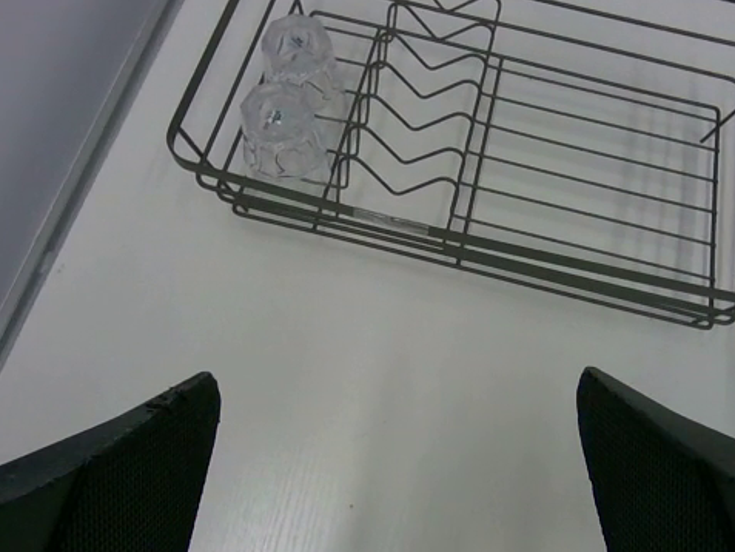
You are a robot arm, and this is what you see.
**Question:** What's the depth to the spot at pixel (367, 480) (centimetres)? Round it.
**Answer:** That's 40 centimetres.

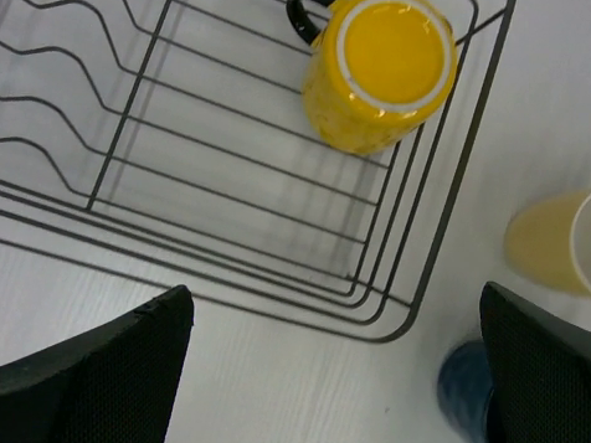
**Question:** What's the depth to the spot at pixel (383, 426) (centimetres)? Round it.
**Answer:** That's 37 centimetres.

